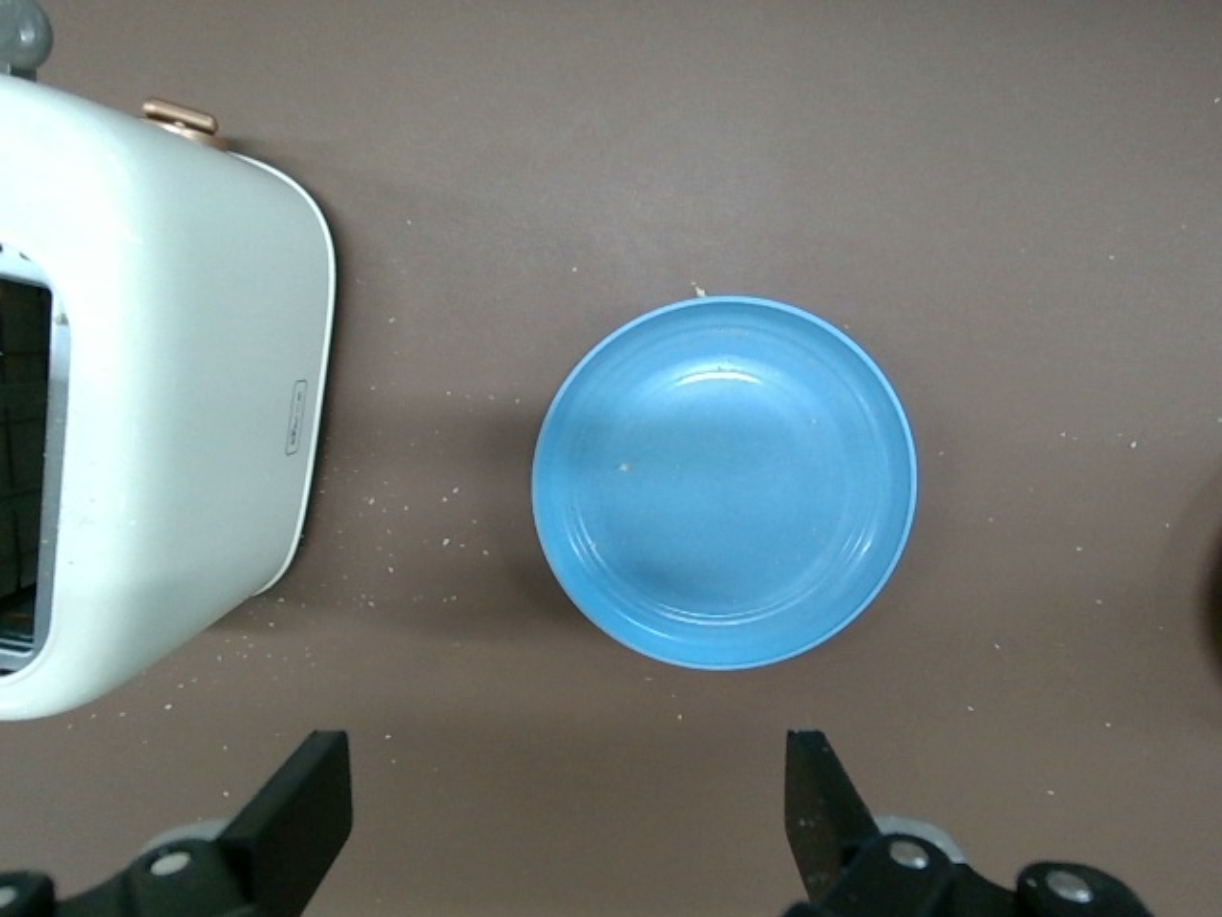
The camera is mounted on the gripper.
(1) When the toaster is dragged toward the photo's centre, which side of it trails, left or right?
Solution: Left
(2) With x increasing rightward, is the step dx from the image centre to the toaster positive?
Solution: No
